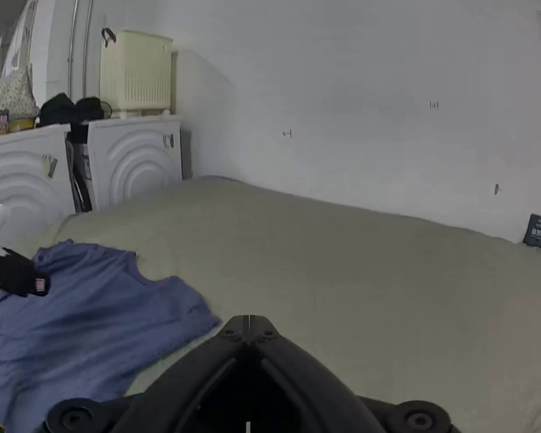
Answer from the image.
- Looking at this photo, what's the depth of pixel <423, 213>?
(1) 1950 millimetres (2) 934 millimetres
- (2)
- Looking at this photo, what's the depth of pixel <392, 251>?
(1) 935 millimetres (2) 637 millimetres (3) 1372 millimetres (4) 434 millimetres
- (2)
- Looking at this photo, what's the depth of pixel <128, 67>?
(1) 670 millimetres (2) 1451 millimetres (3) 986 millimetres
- (3)
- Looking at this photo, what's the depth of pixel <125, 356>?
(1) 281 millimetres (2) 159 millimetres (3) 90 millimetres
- (1)
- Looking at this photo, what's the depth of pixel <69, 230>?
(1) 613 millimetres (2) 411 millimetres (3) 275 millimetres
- (1)
